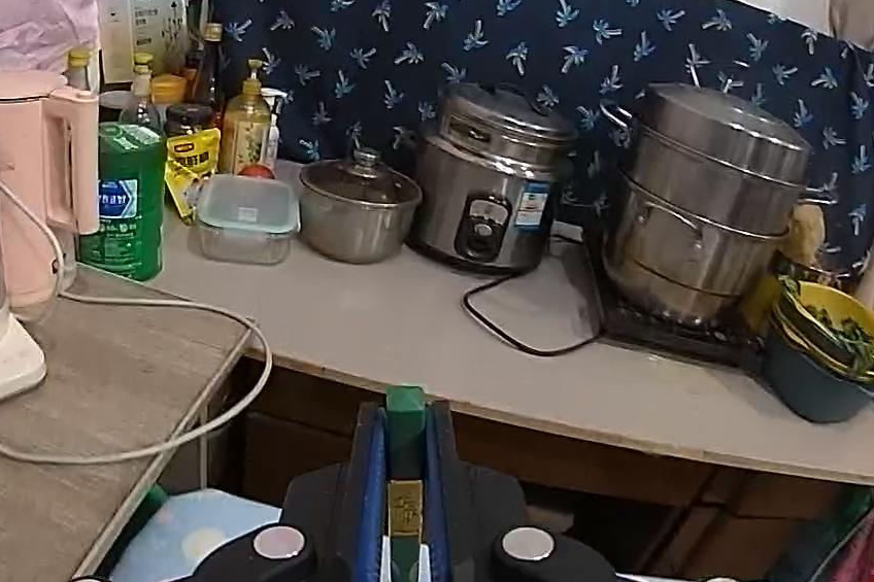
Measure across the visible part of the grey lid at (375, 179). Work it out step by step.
Real size ≈ 17.1 cm
Opposite edges: (312, 164), (420, 190)
Size in pixels = √((420 - 312)² + (190 - 164)²) = 111 px
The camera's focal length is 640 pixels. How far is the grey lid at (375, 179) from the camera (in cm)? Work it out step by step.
Depth = focal length · real size / size in pixels = 640 · 17.1 / 111 = 98.6 cm
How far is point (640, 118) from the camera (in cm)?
87.3
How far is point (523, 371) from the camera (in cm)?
77.7
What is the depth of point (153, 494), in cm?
53.7
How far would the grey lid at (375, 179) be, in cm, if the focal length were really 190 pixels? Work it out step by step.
Depth = focal length · real size / size in pixels = 190 · 17.1 / 111 = 29.3 cm
